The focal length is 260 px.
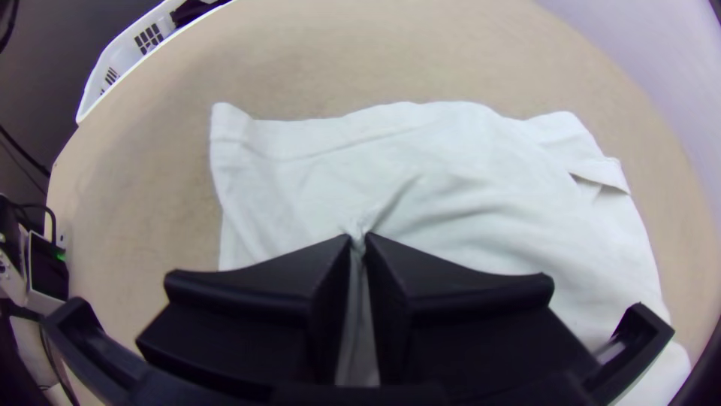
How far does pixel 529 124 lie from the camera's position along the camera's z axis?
139mm

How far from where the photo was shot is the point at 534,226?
0.336 feet

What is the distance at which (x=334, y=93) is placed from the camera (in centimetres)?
16.7

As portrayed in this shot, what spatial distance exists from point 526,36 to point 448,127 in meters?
0.178

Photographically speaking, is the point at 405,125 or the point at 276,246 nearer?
the point at 276,246

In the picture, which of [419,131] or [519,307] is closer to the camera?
[519,307]

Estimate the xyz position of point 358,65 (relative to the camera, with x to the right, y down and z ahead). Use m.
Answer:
(-0.002, -0.078, 0.179)

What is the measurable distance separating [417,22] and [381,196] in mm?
177

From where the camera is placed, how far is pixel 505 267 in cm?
10.2

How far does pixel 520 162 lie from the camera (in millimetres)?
118

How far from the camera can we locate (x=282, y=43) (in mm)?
205

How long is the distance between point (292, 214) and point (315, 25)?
186 millimetres

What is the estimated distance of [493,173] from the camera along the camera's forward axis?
0.388ft

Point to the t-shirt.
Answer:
(481, 195)

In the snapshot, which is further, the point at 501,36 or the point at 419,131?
the point at 501,36

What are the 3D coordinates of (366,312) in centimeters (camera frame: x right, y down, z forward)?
(0.3, 6.1, 10.0)

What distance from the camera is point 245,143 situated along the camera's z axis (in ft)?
0.452

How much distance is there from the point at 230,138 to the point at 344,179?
72mm
